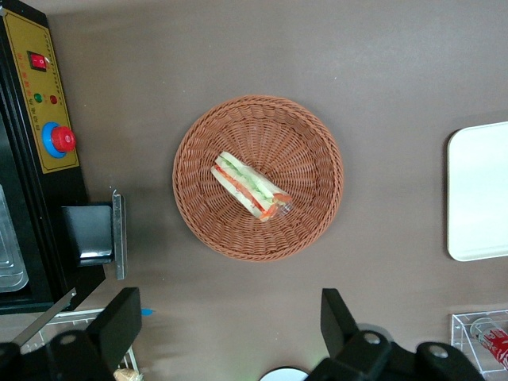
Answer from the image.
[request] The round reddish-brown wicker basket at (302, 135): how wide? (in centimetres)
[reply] 29.3 centimetres
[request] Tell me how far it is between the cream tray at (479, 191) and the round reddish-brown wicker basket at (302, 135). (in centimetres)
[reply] I get 35.7 centimetres.
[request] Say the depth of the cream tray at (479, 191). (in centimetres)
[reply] That's 57.9 centimetres.
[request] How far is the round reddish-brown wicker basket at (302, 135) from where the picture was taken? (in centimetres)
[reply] Its depth is about 54.4 centimetres.
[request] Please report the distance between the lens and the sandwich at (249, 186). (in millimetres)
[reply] Close to 493 millimetres.
